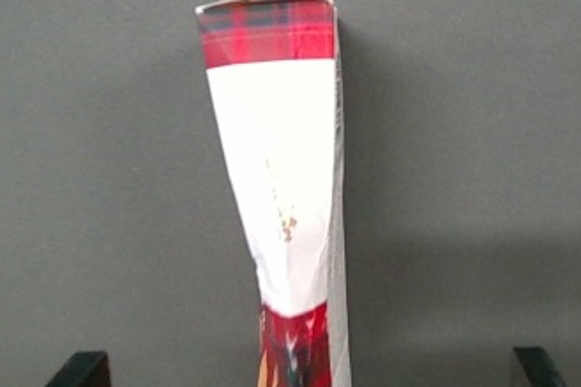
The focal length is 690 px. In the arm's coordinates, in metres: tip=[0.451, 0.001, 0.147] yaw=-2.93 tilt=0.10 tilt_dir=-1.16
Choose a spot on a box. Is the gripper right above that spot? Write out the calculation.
Box: pixel (290, 234)
Going straight down, the gripper lands at: (317, 306)
Offset right in the image ≈ -0.007 m
Offset up in the image ≈ 0.022 m
Image right, in the arm's axes = (cos(yaw), sin(yaw)) = (cos(-2.93), sin(-2.93)) = (-0.978, -0.210)
Image up, in the arm's axes = (-sin(yaw), cos(yaw)) = (0.210, -0.978)
Move = offset right · image right + offset up · image up = -0.007 · (-0.978, -0.210) + 0.022 · (0.210, -0.978) = (0.011, -0.020) m
New position = tip + move = (0.451, 0.001) + (0.011, -0.020) = (0.462, -0.019) m
Distance to move = √(0.011² + (-0.020)²) = 0.023 m
Lined up (within 0.02 m)? 0.023 ≥ 0.02, so no
